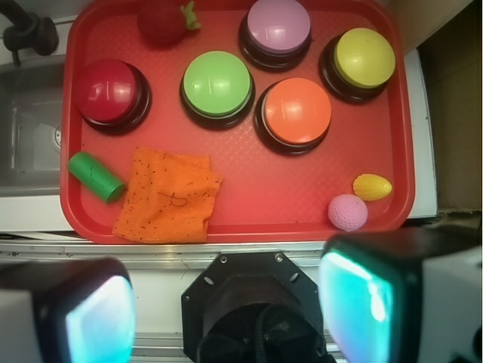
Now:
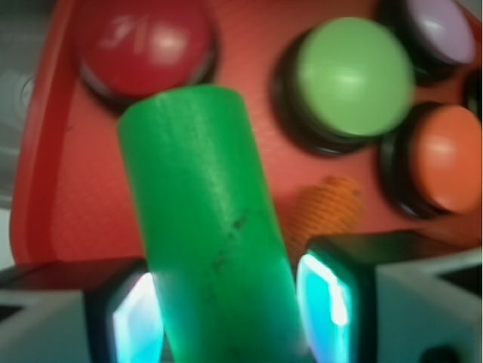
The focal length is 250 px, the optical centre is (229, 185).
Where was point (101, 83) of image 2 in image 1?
[94, 117]
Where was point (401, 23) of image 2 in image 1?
[252, 40]
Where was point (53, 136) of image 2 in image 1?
[77, 149]
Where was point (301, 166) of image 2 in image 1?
[211, 138]
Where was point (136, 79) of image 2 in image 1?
[109, 111]
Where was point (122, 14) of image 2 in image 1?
[97, 83]
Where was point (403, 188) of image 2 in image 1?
[271, 136]
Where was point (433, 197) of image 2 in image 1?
[284, 136]
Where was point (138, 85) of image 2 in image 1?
[110, 114]
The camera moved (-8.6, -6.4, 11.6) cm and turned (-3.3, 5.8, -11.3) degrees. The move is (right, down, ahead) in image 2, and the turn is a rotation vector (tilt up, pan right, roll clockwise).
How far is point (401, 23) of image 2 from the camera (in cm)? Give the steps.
Same point in image 1: (252, 40)
Lens distortion: too large to triangulate
Depth by eye ≈ 15.5 cm
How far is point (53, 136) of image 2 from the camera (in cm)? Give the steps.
Same point in image 1: (77, 149)
Lens distortion: too large to triangulate
Depth by eye ≈ 14.1 cm
